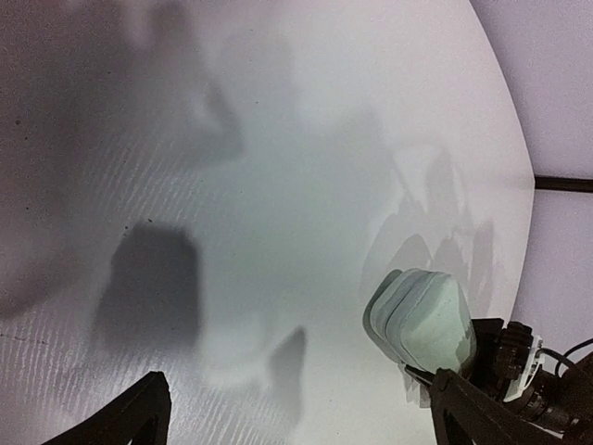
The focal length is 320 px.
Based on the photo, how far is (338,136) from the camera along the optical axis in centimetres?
20.5

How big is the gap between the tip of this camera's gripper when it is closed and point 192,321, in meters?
0.079

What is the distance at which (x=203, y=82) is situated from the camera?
14.4 cm

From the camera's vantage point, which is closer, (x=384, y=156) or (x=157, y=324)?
(x=157, y=324)

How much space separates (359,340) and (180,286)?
158 mm

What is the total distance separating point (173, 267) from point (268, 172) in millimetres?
71

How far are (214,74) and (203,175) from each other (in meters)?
0.053

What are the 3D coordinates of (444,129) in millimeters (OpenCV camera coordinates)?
(168, -102, 304)

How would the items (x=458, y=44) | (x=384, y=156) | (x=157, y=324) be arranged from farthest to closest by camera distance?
1. (x=458, y=44)
2. (x=384, y=156)
3. (x=157, y=324)

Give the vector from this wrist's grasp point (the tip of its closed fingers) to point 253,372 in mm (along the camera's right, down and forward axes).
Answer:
(-24, 36, 86)

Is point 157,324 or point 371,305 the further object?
point 371,305

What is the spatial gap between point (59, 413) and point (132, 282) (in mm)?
81

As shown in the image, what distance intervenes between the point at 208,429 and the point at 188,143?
0.163 m

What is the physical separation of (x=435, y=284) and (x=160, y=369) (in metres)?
0.194

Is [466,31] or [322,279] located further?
[466,31]

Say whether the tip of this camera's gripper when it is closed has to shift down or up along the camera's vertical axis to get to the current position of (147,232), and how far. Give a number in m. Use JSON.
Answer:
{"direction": "up", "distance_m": 0.050}

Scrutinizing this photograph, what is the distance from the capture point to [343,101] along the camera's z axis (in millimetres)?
205

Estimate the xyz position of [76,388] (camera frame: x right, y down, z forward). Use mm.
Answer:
(-101, 79, 114)

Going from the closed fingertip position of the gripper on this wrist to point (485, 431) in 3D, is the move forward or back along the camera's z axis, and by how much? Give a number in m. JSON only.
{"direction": "back", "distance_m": 0.036}

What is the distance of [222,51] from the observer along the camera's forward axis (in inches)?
5.84

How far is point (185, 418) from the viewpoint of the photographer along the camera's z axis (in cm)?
15.1

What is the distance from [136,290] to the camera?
0.438 ft

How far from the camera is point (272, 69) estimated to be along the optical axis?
168mm

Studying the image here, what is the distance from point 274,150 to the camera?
0.174 metres

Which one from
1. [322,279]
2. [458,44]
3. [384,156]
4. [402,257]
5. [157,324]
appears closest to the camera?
[157,324]

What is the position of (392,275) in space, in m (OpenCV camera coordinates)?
(0.088, 0.044, 0.259)

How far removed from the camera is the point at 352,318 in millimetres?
231
